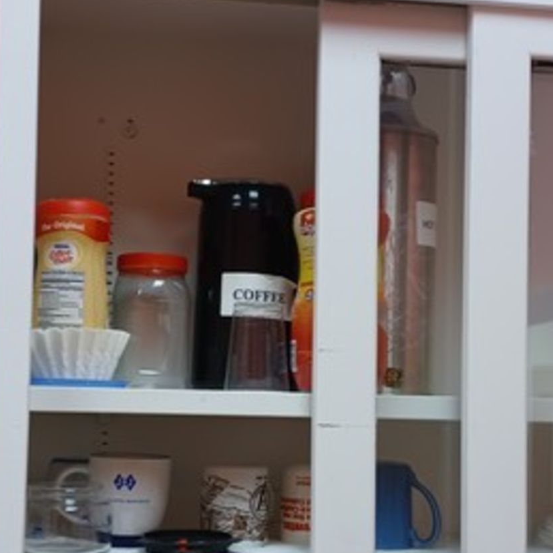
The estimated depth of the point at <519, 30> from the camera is 1.28 m.
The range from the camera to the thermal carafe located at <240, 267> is 1.37 m.
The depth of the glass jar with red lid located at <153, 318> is 1.41 m.
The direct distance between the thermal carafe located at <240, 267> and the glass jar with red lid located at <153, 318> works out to 0.13 m.
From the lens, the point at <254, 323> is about 1.36 m away.
